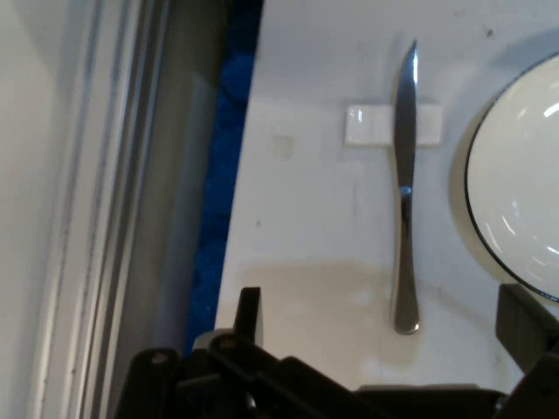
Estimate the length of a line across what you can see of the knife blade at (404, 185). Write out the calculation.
Physical span ≈ 21.8 cm
Opposite edges: (404, 59), (405, 333)
Apparent span = √((405 − 404)² + (333 − 59)²) = 274 px
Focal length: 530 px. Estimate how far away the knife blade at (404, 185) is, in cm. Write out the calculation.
Distance from the camera = focal length × physical span / apparent span = 530 × 21.8 / 274 = 42.2 cm
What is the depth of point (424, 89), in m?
0.422
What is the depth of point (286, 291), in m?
0.453
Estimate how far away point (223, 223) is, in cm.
71.2
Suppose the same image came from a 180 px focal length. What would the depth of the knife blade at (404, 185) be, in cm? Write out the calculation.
Distance from the camera = focal length × physical span / apparent span = 180 × 21.8 / 274 = 14.3 cm
